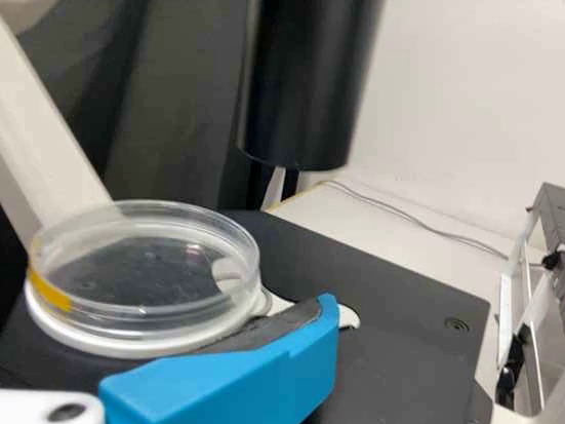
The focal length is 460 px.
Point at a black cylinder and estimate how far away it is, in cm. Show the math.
Location: (309, 46)
Edges: (243, 74), (362, 87)
Span in pixels = sqrt((362 - 243)**2 + (87 - 74)**2) = 120 px
Real span ~ 4.4 cm
Distance = focal length * real span / span in pixels = 460 * 4.4 / 120 = 16.9 cm
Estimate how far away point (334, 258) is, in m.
0.28
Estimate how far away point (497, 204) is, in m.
0.84
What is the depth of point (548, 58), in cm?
72.4
